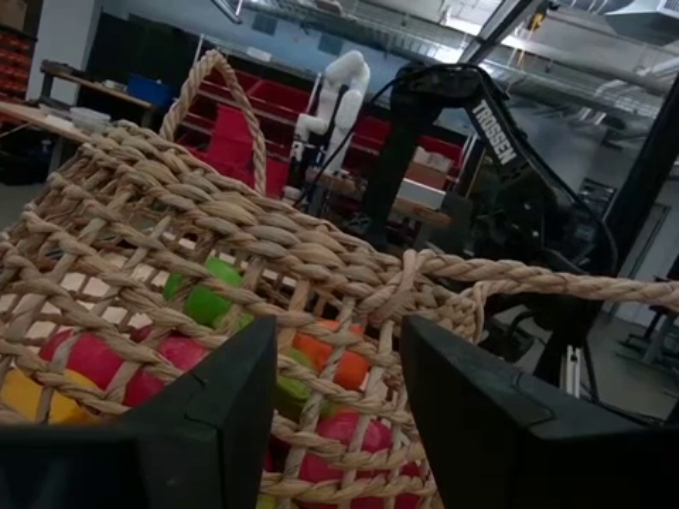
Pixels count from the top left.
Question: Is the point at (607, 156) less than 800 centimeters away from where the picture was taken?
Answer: Yes

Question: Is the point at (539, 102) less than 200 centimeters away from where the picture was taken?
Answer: No

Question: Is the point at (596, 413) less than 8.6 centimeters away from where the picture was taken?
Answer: Yes

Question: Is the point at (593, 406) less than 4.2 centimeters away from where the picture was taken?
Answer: No

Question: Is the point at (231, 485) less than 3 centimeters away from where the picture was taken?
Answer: No

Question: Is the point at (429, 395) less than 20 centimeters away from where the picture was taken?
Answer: Yes

